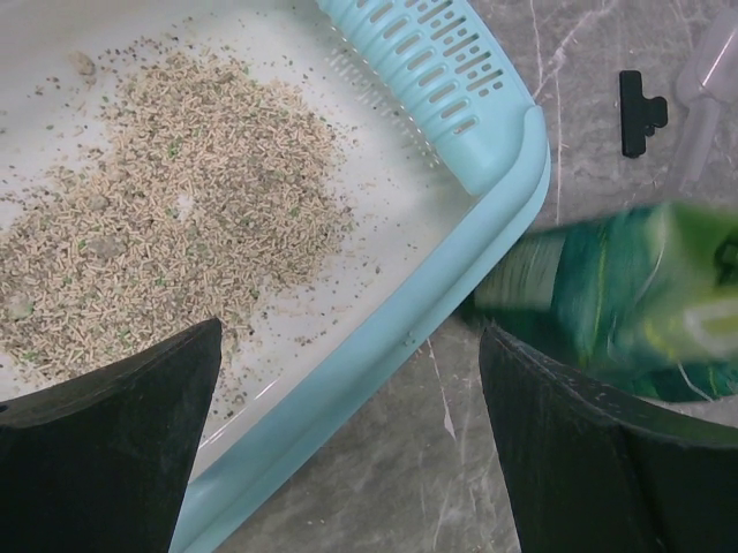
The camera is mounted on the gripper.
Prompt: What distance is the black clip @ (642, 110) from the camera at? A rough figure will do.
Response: That's 47 centimeters.

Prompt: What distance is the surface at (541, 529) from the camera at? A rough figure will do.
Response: That's 10 centimeters.

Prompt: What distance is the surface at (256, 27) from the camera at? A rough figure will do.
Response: That's 37 centimeters.

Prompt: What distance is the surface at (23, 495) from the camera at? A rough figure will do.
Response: That's 6 centimeters.

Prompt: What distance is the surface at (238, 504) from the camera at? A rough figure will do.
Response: That's 21 centimeters.

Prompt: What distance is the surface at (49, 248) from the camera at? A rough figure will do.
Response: That's 29 centimeters.

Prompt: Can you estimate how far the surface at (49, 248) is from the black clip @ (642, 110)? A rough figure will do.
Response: Approximately 56 centimeters.

